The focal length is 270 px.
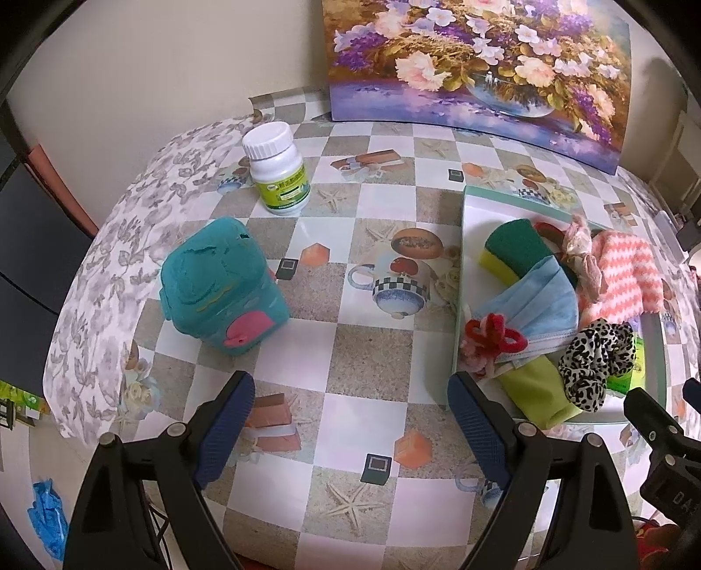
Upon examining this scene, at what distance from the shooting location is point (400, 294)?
9.47 inches

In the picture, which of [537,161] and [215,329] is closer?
[215,329]

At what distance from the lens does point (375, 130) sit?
37.0cm

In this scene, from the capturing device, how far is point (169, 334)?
0.807 feet

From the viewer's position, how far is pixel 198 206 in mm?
336

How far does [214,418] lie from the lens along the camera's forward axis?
76mm

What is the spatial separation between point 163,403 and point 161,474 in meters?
0.22

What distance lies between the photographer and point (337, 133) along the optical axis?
37.7 centimetres

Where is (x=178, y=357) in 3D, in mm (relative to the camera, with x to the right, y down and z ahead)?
(-177, 58, 233)

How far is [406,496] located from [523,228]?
0.26m

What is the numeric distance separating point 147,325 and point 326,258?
230 mm

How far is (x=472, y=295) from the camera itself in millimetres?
228

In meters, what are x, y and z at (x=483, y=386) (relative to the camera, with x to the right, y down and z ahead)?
(0.109, 0.069, 0.191)

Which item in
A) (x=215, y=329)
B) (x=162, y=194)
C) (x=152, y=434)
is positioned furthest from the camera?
(x=162, y=194)

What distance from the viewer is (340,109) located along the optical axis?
14.78 inches

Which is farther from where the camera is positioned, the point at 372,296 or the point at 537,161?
the point at 537,161

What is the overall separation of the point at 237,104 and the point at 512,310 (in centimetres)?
66.4
